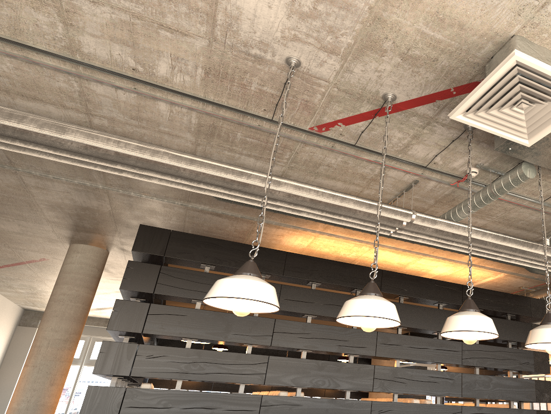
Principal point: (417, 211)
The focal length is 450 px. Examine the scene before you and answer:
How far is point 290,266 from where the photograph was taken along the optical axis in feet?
17.0

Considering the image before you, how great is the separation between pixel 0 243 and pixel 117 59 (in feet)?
19.1

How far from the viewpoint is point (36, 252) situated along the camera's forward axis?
695cm

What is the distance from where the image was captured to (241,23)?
8.39 feet

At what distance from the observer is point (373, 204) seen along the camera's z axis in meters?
3.92

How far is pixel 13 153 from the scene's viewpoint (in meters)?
4.08

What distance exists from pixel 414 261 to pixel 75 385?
456 inches

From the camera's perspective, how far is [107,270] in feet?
25.5

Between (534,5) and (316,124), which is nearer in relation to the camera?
(534,5)

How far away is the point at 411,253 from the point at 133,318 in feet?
10.7

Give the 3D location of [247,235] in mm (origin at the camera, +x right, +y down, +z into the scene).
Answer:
(-2202, 308, 5812)

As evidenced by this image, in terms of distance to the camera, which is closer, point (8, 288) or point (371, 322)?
point (371, 322)

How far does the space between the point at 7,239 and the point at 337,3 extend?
693cm

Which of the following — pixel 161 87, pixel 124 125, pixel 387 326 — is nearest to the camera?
pixel 387 326

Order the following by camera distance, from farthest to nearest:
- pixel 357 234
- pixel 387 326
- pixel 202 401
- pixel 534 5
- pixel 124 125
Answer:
pixel 357 234
pixel 202 401
pixel 124 125
pixel 387 326
pixel 534 5

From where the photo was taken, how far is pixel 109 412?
13.1 feet

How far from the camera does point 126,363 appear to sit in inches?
164

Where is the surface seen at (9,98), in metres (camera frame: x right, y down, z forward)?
(-3.02, -0.84, 3.31)

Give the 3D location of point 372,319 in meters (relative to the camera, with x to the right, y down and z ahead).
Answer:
(-0.24, 0.58, 2.43)

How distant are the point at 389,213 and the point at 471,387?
300 centimetres

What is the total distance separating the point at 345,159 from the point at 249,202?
0.93 metres

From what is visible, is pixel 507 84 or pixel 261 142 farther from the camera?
pixel 261 142

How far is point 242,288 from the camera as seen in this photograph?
207 cm
